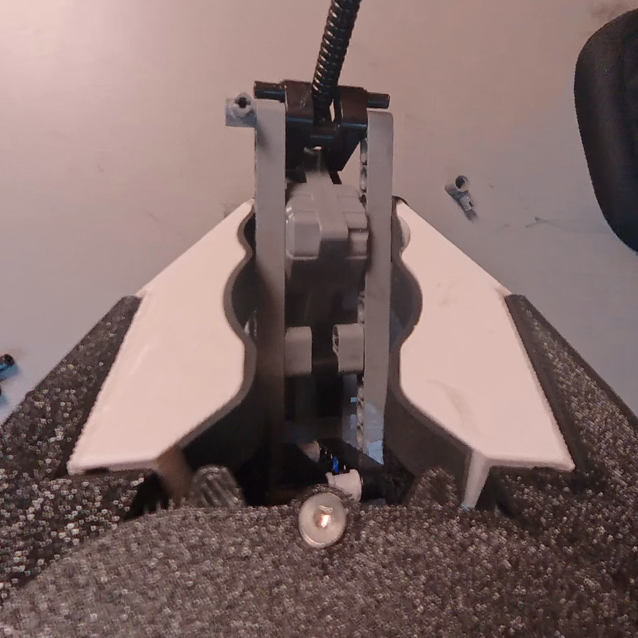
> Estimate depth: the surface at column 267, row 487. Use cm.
about 12.6 cm
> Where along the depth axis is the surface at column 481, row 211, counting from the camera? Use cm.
about 18.4 cm
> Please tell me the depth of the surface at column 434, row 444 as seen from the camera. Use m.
about 0.072 m
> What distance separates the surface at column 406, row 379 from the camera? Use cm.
about 7.7 cm
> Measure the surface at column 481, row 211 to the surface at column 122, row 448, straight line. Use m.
about 0.168 m
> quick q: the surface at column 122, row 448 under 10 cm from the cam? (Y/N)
Y
